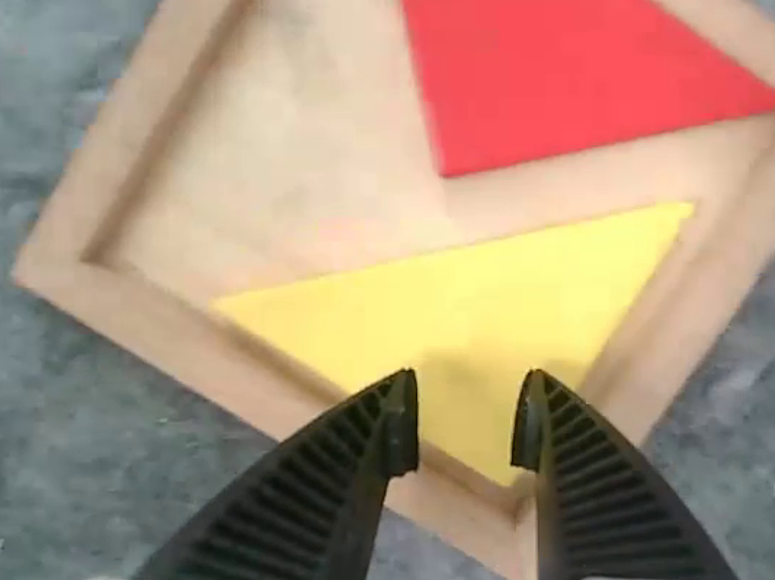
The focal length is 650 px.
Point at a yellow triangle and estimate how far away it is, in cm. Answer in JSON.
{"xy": [476, 303], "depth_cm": 13.6}
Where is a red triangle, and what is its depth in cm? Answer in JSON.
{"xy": [564, 55], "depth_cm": 12.9}
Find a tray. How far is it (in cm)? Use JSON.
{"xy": [112, 303], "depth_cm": 13.5}
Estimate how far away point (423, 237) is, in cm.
13.6
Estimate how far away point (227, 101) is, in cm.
13.4
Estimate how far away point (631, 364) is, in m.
0.136
